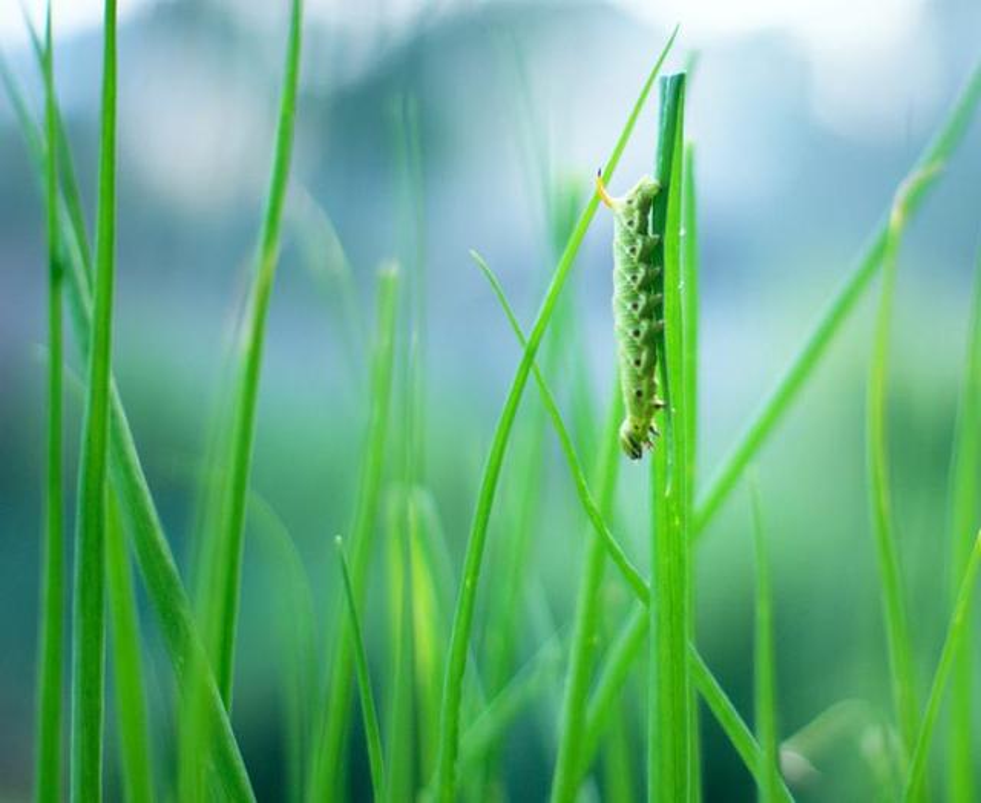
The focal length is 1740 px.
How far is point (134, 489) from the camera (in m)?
0.268
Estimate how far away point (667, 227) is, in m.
0.266
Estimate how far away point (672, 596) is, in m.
0.273
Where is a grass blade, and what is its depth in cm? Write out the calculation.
Position in the image: (497, 463)
Edges: (436, 794), (675, 34)
Size in pixels = sqrt((675 - 436)^2 + (794 - 34)^2) = 797 px
Physical size ≈ 13.0 cm
Depth = focal length * physical size / size in pixels = 1740 * 13.0 / 797 = 28.4 cm
